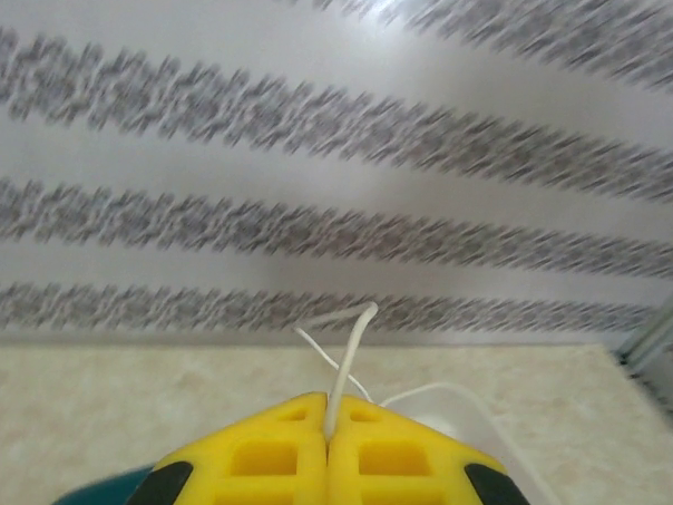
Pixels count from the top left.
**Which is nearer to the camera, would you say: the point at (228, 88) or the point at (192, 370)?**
I'd say the point at (228, 88).

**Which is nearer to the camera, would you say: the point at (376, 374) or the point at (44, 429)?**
I'd say the point at (44, 429).

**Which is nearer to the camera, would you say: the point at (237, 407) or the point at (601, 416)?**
I'd say the point at (237, 407).

